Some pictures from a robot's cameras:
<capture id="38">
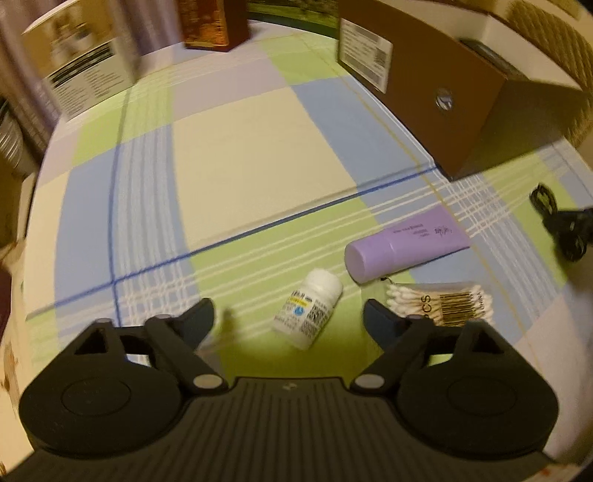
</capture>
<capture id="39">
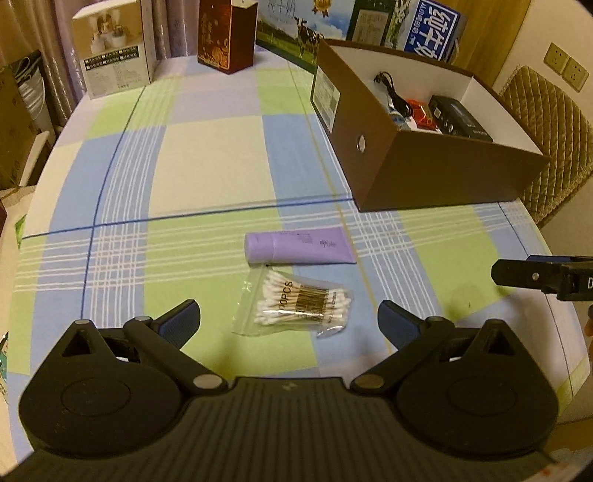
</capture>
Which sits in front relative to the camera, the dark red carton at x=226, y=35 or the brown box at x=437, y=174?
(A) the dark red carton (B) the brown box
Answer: B
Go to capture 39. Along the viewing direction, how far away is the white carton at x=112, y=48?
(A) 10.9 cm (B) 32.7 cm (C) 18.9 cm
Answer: B
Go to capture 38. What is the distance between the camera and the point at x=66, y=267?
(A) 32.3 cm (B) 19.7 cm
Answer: B
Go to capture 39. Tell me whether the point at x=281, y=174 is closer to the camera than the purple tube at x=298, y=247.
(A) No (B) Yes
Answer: A
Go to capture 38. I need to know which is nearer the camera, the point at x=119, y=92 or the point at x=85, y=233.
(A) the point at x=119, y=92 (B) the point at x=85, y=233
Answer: B
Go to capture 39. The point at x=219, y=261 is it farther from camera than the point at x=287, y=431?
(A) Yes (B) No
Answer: A
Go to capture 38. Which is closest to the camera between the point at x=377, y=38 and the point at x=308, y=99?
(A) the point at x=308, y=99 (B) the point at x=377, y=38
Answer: B
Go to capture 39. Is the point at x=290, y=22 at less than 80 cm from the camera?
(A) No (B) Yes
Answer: B
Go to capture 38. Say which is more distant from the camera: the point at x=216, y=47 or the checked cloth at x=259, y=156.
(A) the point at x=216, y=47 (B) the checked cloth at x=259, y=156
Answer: A
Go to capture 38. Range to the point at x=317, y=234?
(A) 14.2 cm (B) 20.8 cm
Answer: B
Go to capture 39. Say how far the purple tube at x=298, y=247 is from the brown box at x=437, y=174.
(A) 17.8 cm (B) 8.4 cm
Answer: A
